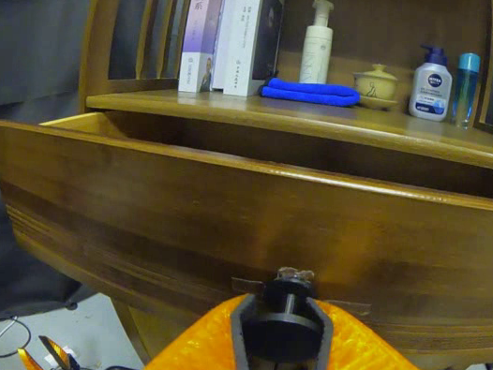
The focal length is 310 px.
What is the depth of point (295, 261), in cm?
13.8
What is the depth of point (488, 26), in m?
0.424
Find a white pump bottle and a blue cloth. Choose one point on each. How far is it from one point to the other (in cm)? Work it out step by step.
White pump bottle: at (317, 43), depth ~ 42.5 cm
Blue cloth: at (330, 95), depth ~ 40.2 cm
Offset across the image ~ 10.7 cm
Depth offset = 42.5 - 40.2 = 2.3 cm
Total distance = sqrt(offset across the image**2 + depth offset**2) = sqrt(10.7**2 + 2.3**2) = 10.9 cm
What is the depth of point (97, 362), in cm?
57.9
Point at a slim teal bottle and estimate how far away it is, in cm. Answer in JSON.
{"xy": [467, 64], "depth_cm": 39.8}
